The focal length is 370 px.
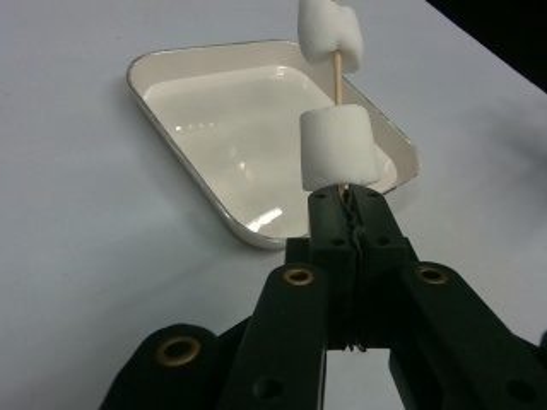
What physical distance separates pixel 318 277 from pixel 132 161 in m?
0.160

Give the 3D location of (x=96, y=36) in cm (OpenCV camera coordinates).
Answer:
(-11.7, -11.2, 25.7)

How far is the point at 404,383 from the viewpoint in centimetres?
6.7

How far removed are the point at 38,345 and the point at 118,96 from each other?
0.145 meters

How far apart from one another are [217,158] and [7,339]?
0.125 meters

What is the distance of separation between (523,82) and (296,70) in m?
0.332

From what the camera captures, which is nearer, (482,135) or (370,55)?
(482,135)

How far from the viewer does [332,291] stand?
0.248ft

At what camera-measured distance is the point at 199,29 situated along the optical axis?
0.297 metres

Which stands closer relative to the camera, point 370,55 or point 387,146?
point 387,146

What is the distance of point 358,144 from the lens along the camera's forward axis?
0.093m

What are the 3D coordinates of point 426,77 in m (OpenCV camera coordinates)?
(0.156, -0.130, 0.364)

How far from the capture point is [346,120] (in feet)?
0.309

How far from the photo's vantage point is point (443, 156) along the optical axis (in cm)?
28.7

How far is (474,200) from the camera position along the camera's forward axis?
26.4 centimetres

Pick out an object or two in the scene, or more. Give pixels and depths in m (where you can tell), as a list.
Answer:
- tray [228, 111]: 0.245 m
- thin wooden skewer [337, 82]

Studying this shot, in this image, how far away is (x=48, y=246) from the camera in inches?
6.44

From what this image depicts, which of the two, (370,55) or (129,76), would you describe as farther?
(370,55)
